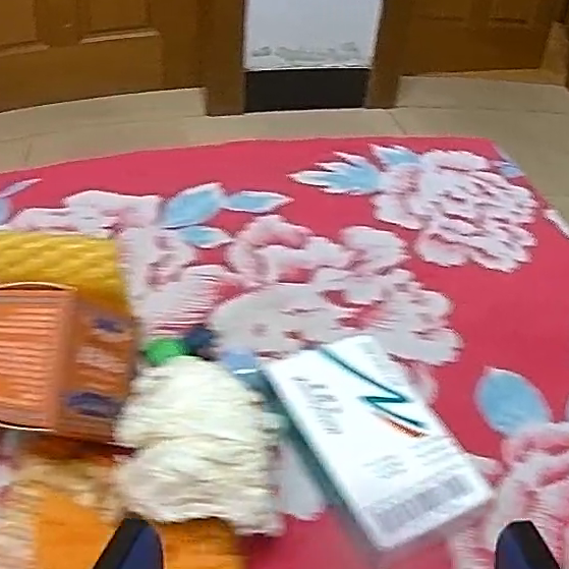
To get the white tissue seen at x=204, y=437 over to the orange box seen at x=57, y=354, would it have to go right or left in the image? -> left
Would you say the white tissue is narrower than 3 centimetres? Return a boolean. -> false
